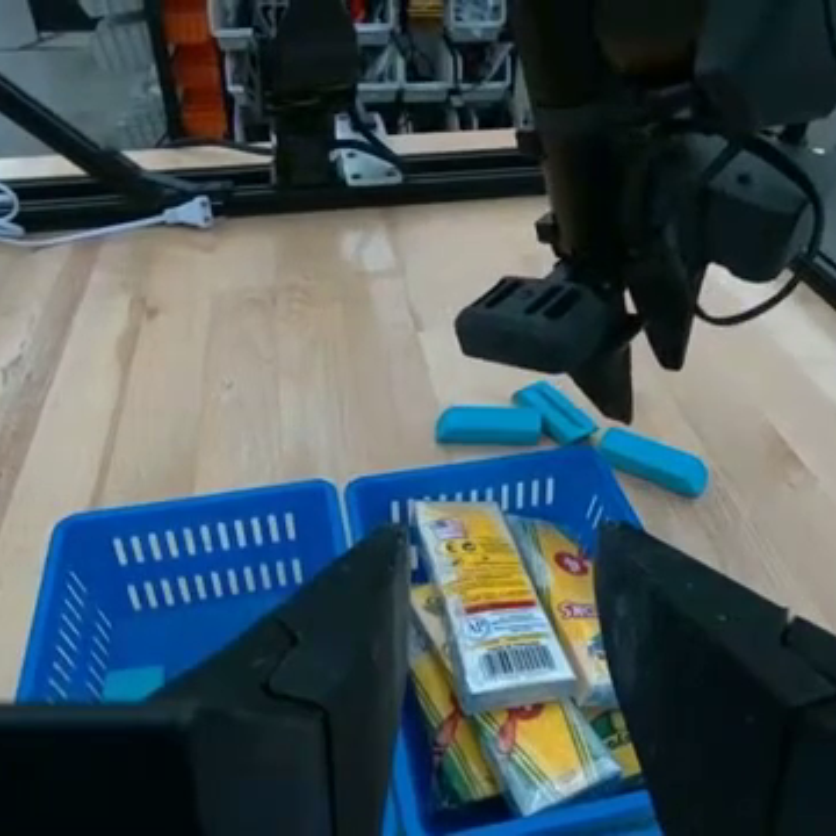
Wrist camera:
Q: Is the small blue bin at (556, 486) still farther away than 43 cm along the line the tool tip is pointing? Yes or no?
A: No
Q: Estimate the left/right move needed to align the gripper with the small blue bin at (556, 486). Report lengths in cm.
A: 4.7 cm right
